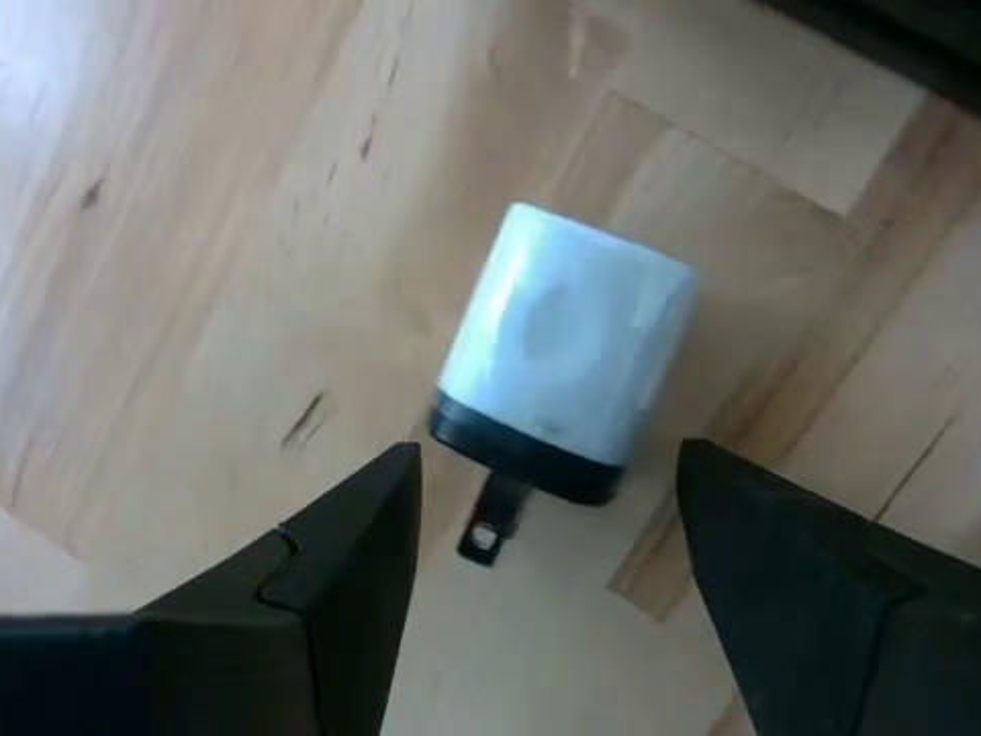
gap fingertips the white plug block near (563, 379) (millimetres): 26
